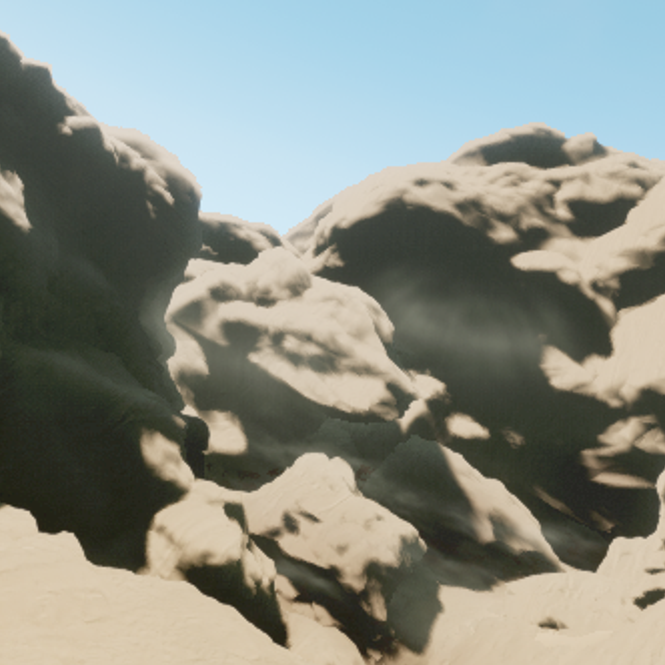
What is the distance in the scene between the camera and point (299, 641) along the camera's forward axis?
144 ft

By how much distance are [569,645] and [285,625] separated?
69.4ft

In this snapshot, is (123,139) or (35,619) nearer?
(35,619)

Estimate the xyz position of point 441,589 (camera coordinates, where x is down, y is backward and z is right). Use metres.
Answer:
(24.47, -68.17, 10.10)

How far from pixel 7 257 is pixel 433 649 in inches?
1815

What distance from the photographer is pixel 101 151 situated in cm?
5722

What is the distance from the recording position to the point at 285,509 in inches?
2434

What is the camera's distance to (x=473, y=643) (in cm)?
5513

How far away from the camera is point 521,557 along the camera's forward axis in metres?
80.5

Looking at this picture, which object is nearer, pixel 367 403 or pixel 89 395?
pixel 89 395

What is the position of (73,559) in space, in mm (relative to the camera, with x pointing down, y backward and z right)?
(10478, -30863, -12402)

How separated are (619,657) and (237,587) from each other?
87.8 feet

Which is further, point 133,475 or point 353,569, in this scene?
point 353,569

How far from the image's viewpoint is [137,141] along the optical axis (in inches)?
2593

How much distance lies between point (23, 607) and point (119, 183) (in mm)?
42198

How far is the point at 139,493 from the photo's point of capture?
1750 inches

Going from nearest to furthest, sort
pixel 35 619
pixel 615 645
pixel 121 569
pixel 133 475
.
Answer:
pixel 35 619, pixel 121 569, pixel 133 475, pixel 615 645

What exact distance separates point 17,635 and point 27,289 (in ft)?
89.4

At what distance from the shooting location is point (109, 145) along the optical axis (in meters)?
58.4

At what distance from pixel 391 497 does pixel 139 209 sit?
47004 mm

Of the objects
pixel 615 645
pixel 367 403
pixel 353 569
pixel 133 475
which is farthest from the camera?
pixel 367 403

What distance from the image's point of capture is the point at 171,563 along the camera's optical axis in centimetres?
4038

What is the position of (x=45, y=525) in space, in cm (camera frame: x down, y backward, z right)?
(1161, -3982, -1788)
